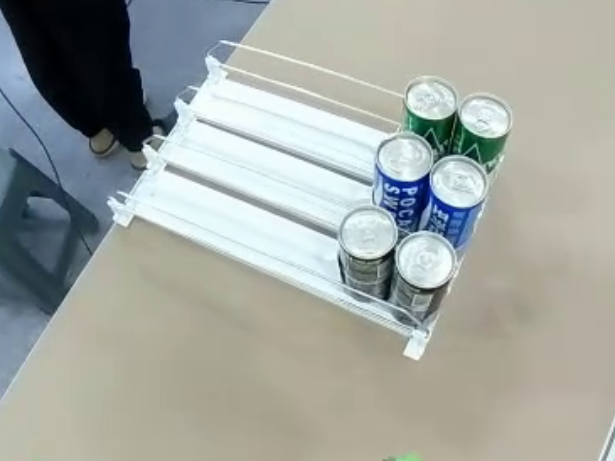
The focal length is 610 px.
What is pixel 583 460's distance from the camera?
54.0 cm

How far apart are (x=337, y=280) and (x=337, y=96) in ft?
0.805

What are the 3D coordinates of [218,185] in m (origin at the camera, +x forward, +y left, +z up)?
(0.699, 0.103, 0.053)

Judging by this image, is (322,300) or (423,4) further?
(423,4)

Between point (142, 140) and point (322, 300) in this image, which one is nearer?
point (322, 300)

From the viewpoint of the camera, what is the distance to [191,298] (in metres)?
0.641

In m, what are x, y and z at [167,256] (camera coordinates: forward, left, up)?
(0.664, 0.155, -0.028)

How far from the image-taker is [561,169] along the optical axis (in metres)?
0.683

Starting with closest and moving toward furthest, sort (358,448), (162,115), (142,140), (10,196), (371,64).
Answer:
1. (358,448)
2. (371,64)
3. (10,196)
4. (142,140)
5. (162,115)

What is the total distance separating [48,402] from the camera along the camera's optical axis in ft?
1.963

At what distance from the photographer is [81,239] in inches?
67.23

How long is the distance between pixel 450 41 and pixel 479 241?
292mm

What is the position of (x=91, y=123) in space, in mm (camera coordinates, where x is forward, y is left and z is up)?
(1633, 604, 313)

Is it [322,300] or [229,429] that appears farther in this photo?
[322,300]

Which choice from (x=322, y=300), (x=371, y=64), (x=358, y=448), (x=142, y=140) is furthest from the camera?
(x=142, y=140)

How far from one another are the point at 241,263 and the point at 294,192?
101 millimetres

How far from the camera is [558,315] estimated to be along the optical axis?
23.94 inches

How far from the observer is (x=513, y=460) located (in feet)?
1.794

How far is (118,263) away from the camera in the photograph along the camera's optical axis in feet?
2.188

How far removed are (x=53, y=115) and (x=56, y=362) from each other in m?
1.549

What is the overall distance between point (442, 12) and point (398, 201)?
38.8 cm

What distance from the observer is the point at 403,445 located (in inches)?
22.12

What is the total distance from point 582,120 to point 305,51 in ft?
1.205
